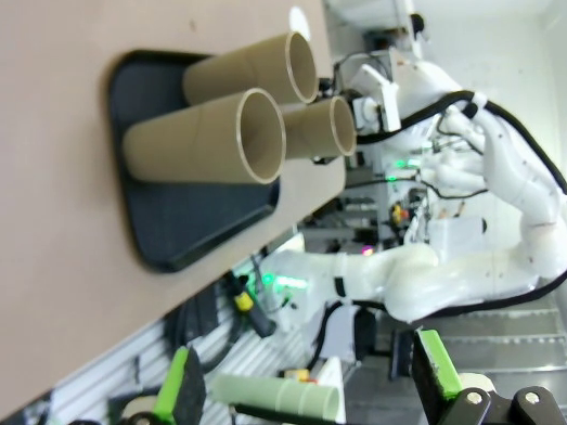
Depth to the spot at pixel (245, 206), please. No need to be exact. 62 centimeters.
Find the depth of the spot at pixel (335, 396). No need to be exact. The depth is 69 centimeters.
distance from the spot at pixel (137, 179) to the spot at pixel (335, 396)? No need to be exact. 54 centimeters
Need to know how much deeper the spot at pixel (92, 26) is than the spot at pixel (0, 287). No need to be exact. About 8 centimeters further away.
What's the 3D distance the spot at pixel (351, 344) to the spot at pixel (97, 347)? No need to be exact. ~234 centimeters
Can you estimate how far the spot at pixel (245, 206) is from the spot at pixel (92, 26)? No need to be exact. Somewhere around 36 centimeters.
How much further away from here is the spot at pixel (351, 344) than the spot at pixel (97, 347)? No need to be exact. Close to 213 centimeters.
